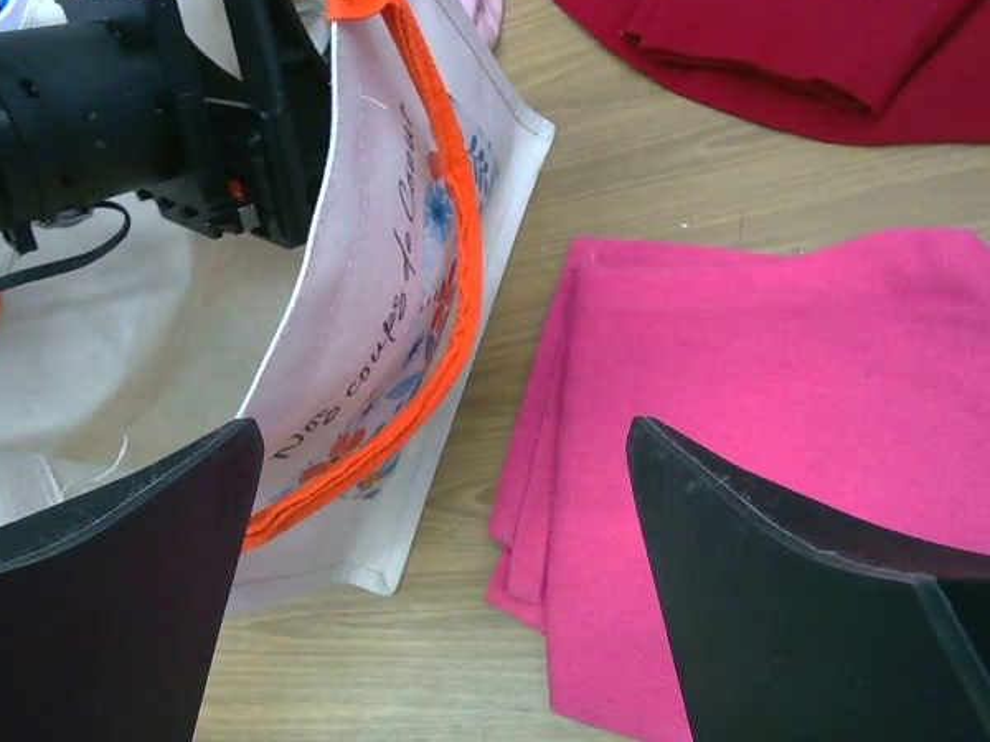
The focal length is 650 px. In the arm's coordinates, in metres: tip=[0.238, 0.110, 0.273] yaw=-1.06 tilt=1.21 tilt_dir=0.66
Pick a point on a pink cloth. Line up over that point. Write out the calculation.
Pink cloth: pixel (830, 370)
Spot straight below the gripper: (607, 503)
Gap right in the image ≈ 0.119 m
Gap up in the image ≈ 0.064 m
Image right, in the arm's axes = (cos(yaw), sin(yaw)) = (cos(-1.06), sin(-1.06)) = (0.489, -0.872)
Image up, in the arm's axes = (-sin(yaw), cos(yaw)) = (0.872, 0.489)
Move = gap right · image right + gap up · image up = 0.119 · (0.489, -0.872) + 0.064 · (0.872, 0.489) = (0.114, -0.072) m
New position = tip + move = (0.238, 0.110) + (0.114, -0.072) = (0.352, 0.038) m
Distance to move = √(0.114² + (-0.072)²) = 0.135 m
Lined up before the move (within 0.02 m)? 0.135 ≥ 0.02, so no
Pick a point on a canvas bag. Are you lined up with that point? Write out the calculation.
Canvas bag: pixel (233, 314)
Spot straight below the gripper: (607, 503)
Gap right in the image ≈ -0.210 m
Gap up in the image ≈ 0.116 m
Image right, in the arm's axes = (cos(yaw), sin(yaw)) = (cos(-1.06), sin(-1.06)) = (0.489, -0.872)
Image up, in the arm's axes = (-sin(yaw), cos(yaw)) = (0.872, 0.489)
Move = gap right · image right + gap up · image up = -0.210 · (0.489, -0.872) + 0.116 · (0.872, 0.489) = (-0.002, 0.240) m
New position = tip + move = (0.238, 0.110) + (-0.002, 0.240) = (0.236, 0.350) m
Distance to move = √((-0.002)² + 0.240²) = 0.240 m
Lined up (within 0.02 m)? 0.240 ≥ 0.02, so no
